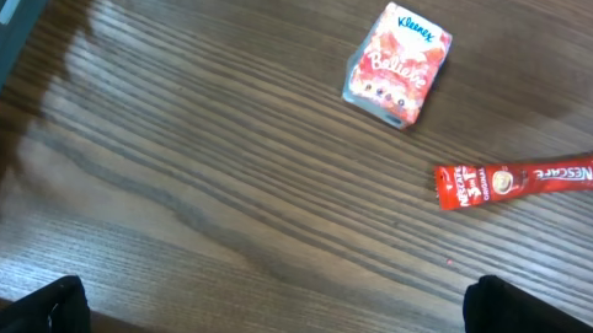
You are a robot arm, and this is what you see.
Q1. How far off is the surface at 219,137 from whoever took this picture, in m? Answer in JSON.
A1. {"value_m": 0.293}

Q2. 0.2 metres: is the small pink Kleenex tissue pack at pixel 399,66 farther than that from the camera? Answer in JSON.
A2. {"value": true}

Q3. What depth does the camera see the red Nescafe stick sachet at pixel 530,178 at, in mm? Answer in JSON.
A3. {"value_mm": 304}

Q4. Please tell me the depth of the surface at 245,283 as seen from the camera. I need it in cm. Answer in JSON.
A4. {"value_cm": 29.6}

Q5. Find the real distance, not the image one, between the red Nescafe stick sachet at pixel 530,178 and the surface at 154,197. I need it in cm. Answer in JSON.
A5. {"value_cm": 28.0}

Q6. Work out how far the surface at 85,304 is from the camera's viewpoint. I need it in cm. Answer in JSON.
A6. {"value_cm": 9.3}

